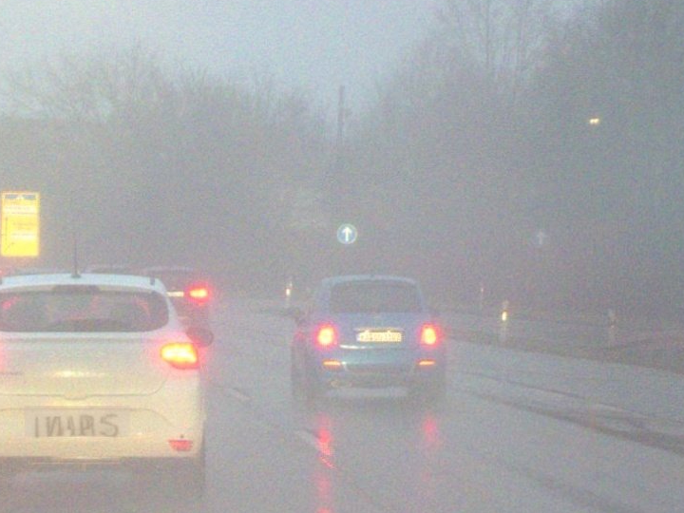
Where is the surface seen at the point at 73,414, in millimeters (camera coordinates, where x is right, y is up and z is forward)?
(-1660, -972, 20119)

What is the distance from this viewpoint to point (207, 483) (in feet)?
66.5

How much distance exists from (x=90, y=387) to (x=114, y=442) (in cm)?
37

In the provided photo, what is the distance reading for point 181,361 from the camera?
66.4 feet

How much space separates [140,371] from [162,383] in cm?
16

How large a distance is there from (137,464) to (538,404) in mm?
16670

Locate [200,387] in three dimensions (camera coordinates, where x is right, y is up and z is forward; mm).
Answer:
(-880, -807, 20266)

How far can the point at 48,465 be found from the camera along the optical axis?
20122 millimetres

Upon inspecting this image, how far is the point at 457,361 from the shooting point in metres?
36.4

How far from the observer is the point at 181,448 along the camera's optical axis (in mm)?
20271

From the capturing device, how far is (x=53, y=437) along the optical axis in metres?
20.1

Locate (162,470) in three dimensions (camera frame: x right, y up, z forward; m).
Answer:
(-1.11, -1.32, 20.17)

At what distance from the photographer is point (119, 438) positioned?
66.1ft

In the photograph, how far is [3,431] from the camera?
65.9 ft

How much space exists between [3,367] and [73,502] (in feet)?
3.10

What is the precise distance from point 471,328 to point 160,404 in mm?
16511

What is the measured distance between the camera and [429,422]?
36.6 meters
